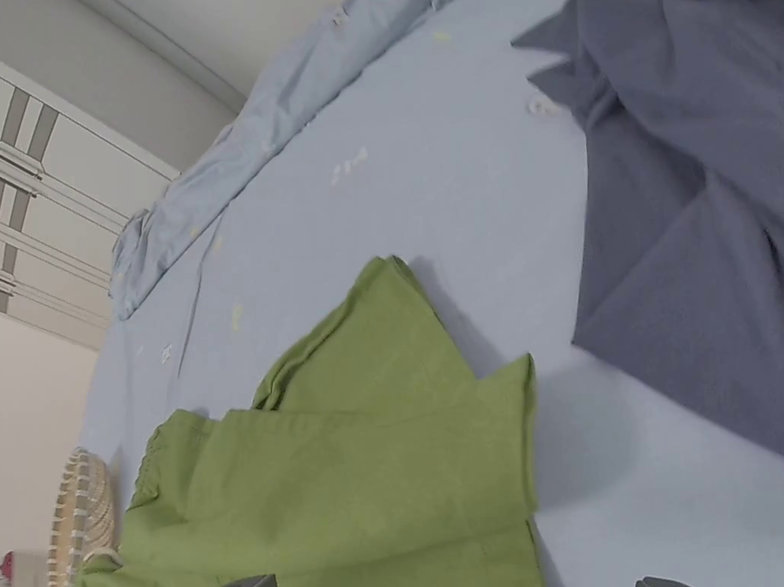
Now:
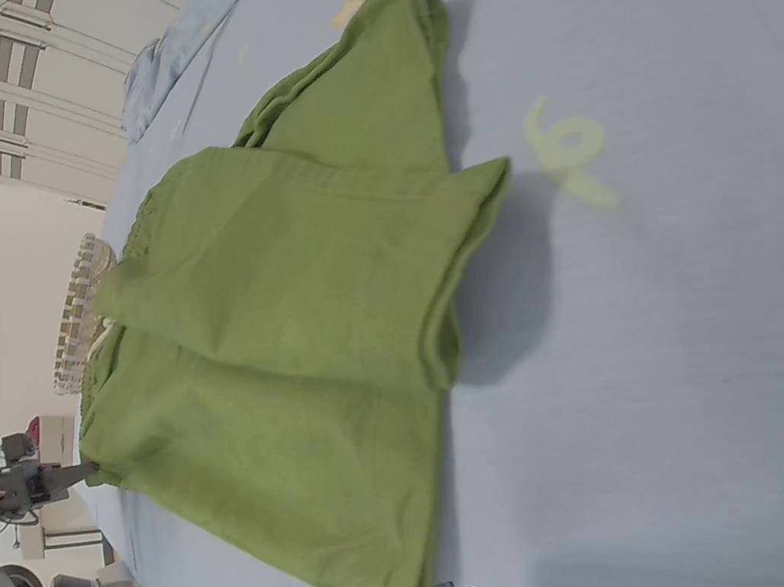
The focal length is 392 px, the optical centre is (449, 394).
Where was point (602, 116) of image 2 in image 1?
out of view
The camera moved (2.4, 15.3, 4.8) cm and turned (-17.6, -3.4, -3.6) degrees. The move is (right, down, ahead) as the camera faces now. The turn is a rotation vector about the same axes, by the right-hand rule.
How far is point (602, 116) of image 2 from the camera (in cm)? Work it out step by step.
Match in image 1: out of view, so can't triangulate
Depth by eye ≈ 9.6 cm
